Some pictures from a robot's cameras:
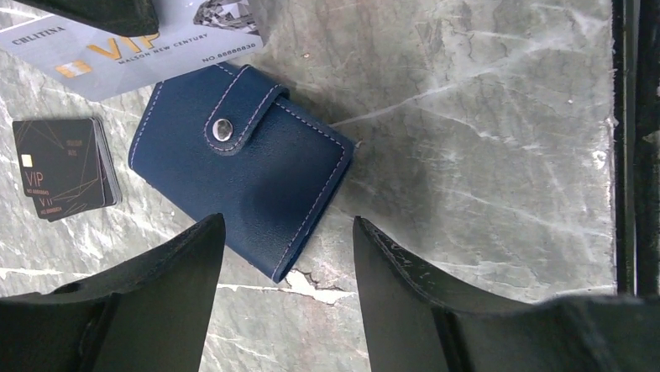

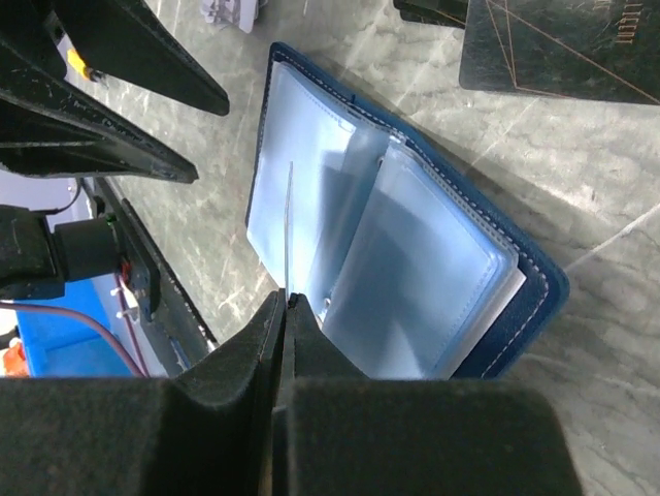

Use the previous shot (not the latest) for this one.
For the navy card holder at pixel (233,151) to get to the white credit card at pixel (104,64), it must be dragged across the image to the left.
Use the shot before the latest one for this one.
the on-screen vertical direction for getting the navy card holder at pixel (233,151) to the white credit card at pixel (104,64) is up
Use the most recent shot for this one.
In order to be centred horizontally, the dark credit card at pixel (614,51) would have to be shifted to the left.
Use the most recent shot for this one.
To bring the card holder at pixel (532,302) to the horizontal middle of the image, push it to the left.
